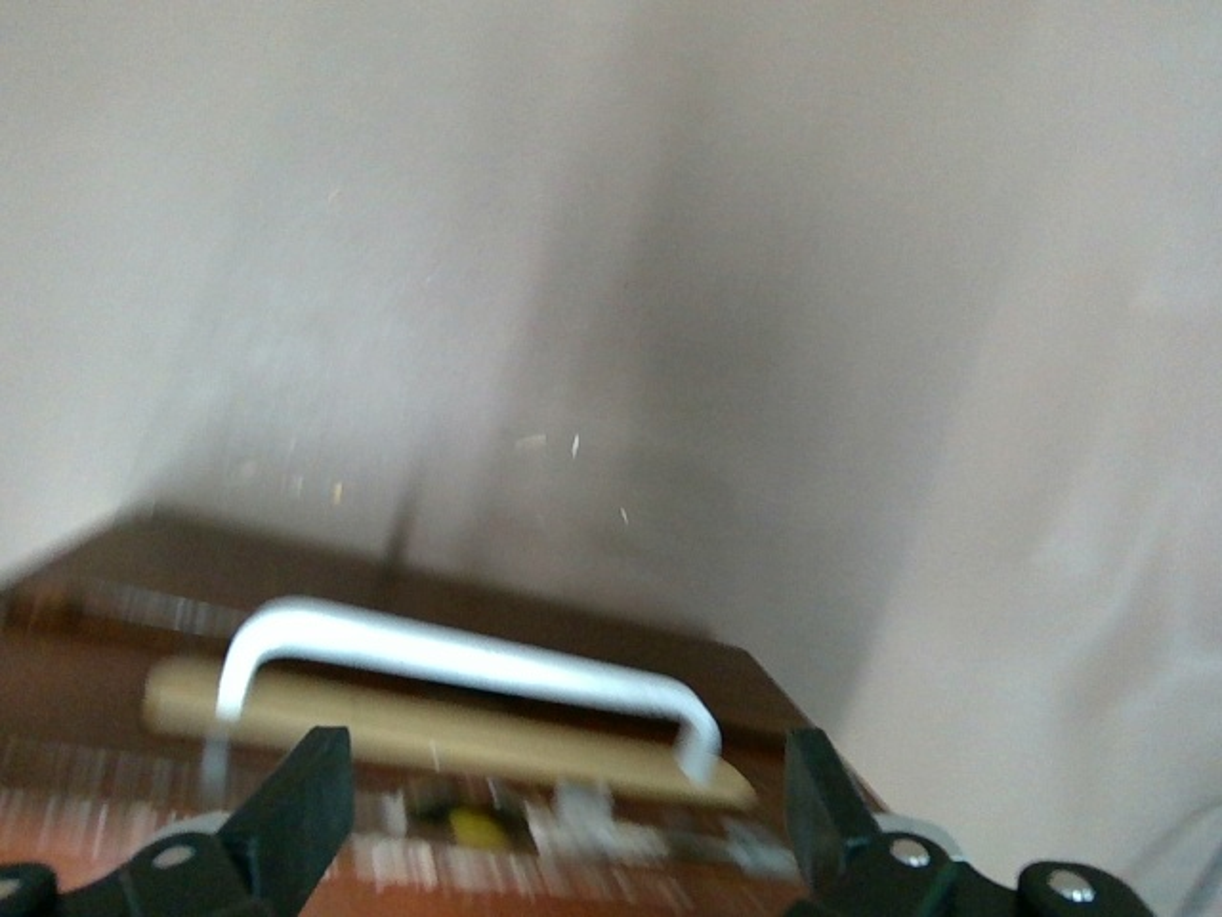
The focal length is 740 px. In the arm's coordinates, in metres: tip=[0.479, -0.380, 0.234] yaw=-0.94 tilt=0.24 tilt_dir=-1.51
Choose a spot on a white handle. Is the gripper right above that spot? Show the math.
White handle: at (291, 629)
Going straight down, the gripper lands at: (507, 489)
Gap right in the picture ≈ -0.082 m
Gap up in the picture ≈ -0.011 m
Picture right, in the arm's axes = (cos(yaw), sin(yaw)) = (cos(-0.94), sin(-0.94)) = (0.590, -0.808)
Picture up, in the arm's axes = (-sin(yaw), cos(yaw)) = (0.808, 0.590)
Move = gap right × picture right + gap up × picture up = -0.082 × (0.590, -0.808) + (-0.011) × (0.808, 0.590) = (-0.057, 0.060) m
Goal = tip + move = (0.479, -0.380) + (-0.057, 0.060) = (0.422, -0.320) m
Distance to move = √((-0.057)² + 0.060²) = 0.083 m
Lined up (within 0.02 m)? 0.083 ≥ 0.02, so no
